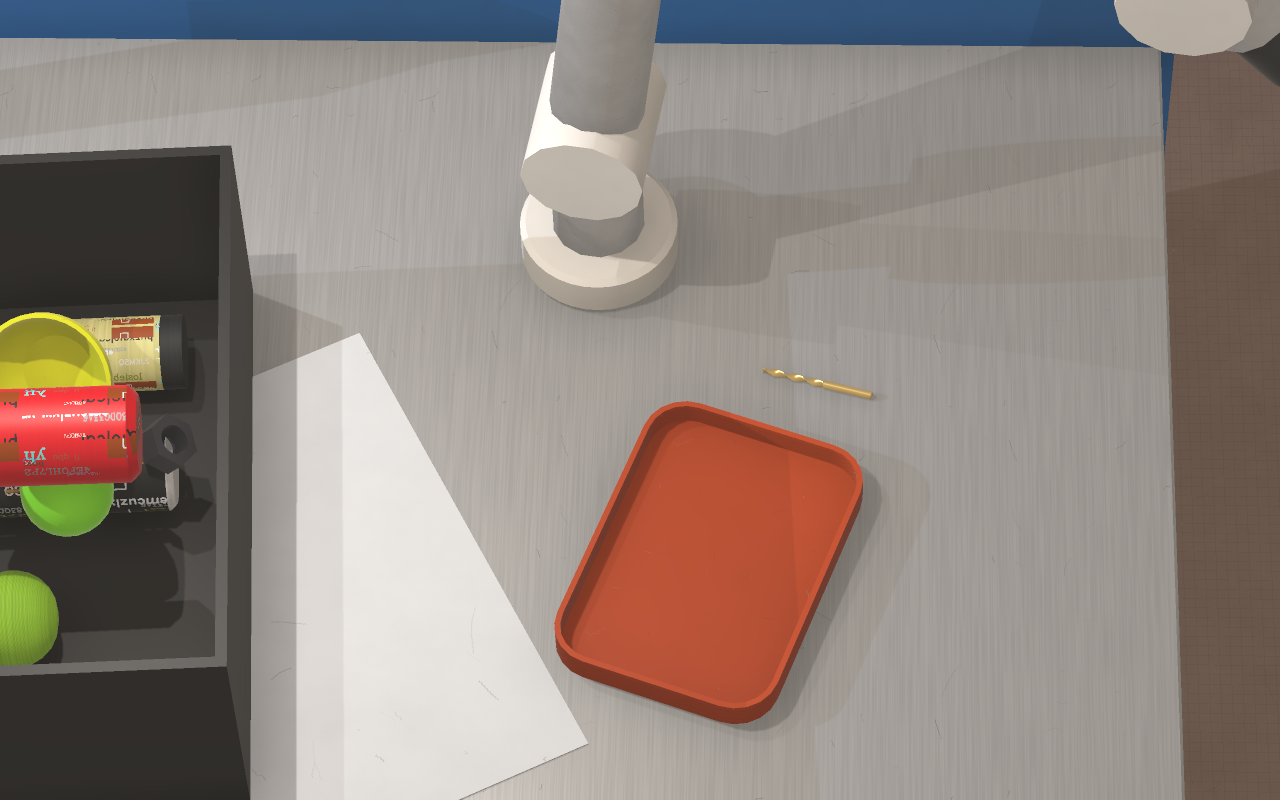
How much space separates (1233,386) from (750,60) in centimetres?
73.6

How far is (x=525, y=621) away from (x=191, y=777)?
0.252 m

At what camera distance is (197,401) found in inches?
140.58

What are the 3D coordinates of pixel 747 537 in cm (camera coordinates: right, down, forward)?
(7.1, 9.1, 350.1)

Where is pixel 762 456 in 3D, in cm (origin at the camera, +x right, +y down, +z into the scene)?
(8.2, 3.8, 353.6)

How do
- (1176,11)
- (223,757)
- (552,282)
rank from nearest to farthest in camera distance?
(1176,11), (223,757), (552,282)

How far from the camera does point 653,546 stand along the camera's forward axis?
3.499 meters

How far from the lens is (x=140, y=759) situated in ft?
11.000

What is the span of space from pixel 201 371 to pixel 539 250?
0.244 metres

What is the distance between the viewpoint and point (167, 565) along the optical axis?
11.480 ft

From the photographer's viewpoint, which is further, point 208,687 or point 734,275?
point 734,275

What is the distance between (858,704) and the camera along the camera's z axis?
11.260 feet

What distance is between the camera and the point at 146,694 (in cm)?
328.5

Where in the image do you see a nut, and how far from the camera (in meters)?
(176, 438), 3.486 meters

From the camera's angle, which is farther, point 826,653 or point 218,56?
point 218,56

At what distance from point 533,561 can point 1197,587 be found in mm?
862

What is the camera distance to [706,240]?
3.639 m

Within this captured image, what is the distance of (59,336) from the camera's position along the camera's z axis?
3437 mm
